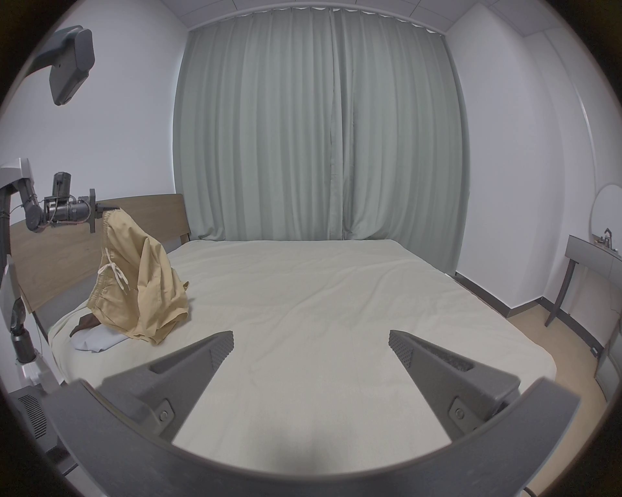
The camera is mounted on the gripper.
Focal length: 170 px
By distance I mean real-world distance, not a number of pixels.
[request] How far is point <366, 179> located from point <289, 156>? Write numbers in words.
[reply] six hundred fifty-nine millimetres
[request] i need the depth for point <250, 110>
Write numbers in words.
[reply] one thousand one hundred thirty-six millimetres
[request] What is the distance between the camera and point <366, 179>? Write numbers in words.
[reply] one thousand two hundred eighty-three millimetres
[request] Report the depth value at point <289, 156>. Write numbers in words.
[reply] one thousand two hundred sixty-eight millimetres
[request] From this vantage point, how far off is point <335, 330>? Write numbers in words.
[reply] four hundred fifty-seven millimetres
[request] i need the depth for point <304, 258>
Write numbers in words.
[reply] one thousand fifty-three millimetres
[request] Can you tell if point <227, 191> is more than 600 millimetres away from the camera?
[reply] yep
